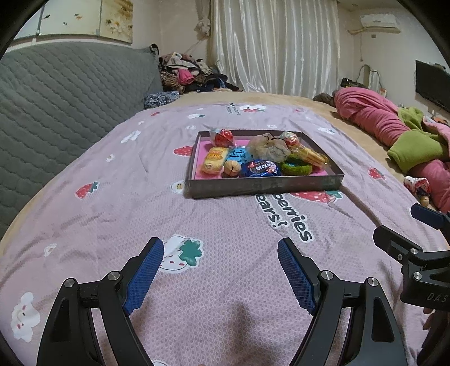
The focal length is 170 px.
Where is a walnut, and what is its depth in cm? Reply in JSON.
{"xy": [232, 168], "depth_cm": 31.9}
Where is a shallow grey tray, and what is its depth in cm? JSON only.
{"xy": [264, 187], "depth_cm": 29.1}
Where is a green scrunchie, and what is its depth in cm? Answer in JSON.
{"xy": [296, 168], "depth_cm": 31.6}
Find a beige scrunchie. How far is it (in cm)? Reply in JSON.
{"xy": [267, 149], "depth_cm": 34.5}
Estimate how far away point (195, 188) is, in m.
0.29
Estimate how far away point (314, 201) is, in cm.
27.0
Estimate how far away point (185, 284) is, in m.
0.17
